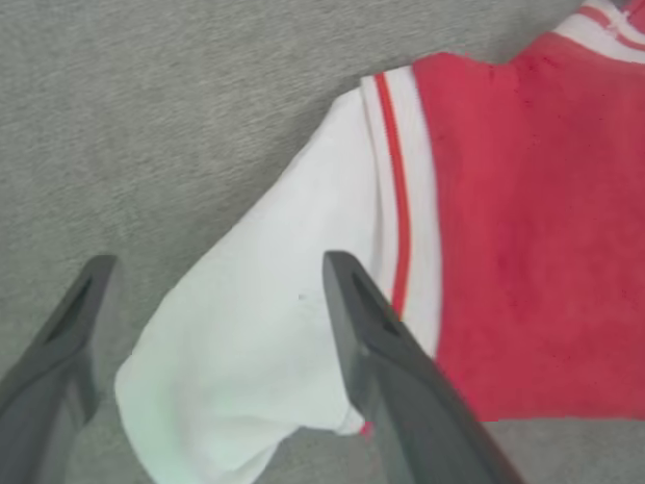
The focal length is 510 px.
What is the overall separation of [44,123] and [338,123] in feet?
0.362

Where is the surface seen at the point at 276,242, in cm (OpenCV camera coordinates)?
(-1.5, 0.0, 16.8)

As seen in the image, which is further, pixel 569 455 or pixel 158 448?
pixel 569 455

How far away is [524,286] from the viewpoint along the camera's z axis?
19.1cm

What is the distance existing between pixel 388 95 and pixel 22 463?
0.168 m

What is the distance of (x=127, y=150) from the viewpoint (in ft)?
0.590

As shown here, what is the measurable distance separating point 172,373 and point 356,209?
8.0cm

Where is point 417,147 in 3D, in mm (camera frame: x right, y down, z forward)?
(33, -34, 188)

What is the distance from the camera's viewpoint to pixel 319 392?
16.3cm

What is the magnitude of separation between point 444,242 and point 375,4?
103 millimetres

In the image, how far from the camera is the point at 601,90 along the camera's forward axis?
8.59 inches

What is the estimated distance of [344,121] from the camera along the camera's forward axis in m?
0.188

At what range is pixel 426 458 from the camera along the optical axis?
7.1 centimetres

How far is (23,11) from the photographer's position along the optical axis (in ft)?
0.589

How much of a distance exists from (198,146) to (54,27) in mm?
77

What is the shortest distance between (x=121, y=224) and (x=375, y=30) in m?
0.127

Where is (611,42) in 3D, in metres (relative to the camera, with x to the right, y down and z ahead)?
(0.120, -0.084, 0.227)

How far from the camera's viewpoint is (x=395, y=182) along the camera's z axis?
0.184 metres

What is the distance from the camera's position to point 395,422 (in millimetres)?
76
